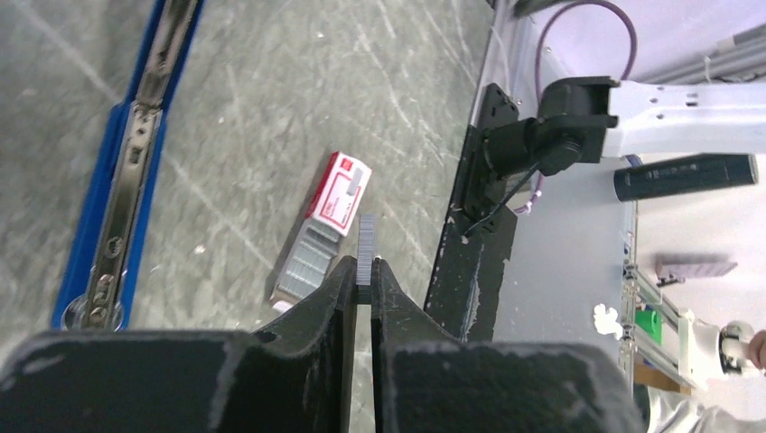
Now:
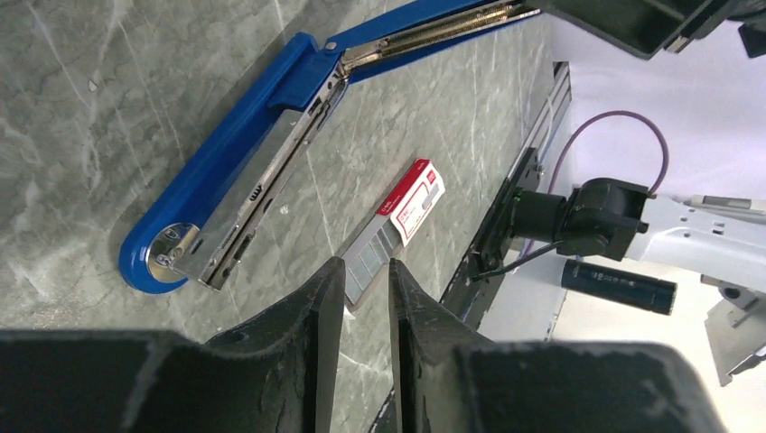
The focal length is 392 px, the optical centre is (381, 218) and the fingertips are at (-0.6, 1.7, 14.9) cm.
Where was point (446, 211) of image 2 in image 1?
[398, 185]
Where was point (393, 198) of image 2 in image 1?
[315, 198]
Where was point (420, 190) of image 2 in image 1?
[338, 181]
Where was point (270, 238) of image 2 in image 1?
[196, 276]
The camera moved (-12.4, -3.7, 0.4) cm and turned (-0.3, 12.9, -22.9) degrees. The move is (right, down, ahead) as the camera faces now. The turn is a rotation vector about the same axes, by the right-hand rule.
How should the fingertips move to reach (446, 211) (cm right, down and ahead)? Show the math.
In image 1: (398, 185)
Lens distortion: small
Without the rotation = (398, 185) rotated by (0.3, -12.9, 22.9) degrees = (324, 174)
Parallax in x = 324 - 446 = -122 px
Pixels from centre = 324 - 381 = -57 px
Depth = (focal length × move right - pixels from centre × move ahead) / parallax = (392 × (-12.4) - (-57) × 0.4) / (-122) = (-4860.8 - (-22.8)) / (-122) = -4838 / (-122) = 39.7 cm
Right of the camera = (x - centre x) × depth / focal length = (446 - 381) × 39.7 / 392 = 6.6 cm
Down from the camera = (y - centre y) × depth / focal length = (211 - 218) × 39.7 / 392 = -0.7 cm
From the fingertips = (right, down, depth) - fingertips = (6.6, -0.7, 39.7) - (-0.6, 1.7, 14.9) = (7.2, -2.4, 24.8) cm
Between the fingers? no
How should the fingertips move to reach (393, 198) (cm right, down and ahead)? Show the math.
In image 1: (315, 198)
Lens distortion: small
Without the rotation = (315, 198) rotated by (0.3, -12.9, 22.9) degrees = (236, 151)
Parallax in x = 236 - 393 = -157 px
Pixels from centre = 236 - 381 = -145 px
Depth = (focal length × move right - pixels from centre × move ahead) / parallax = (392 × (-12.4) - (-145) × 0.4) / (-157) = (-4860.8 - (-58)) / (-157) = -4802.8 / (-157) = 30.6 cm
Right of the camera = (x - centre x) × depth / focal length = (393 - 381) × 30.6 / 392 = 0.9 cm
Down from the camera = (y - centre y) × depth / focal length = (198 - 218) × 30.6 / 392 = -1.6 cm
From the fingertips = (right, down, depth) - fingertips = (0.9, -1.6, 30.6) - (-0.6, 1.7, 14.9) = (1.5, -3.3, 15.7) cm
Between the fingers? no
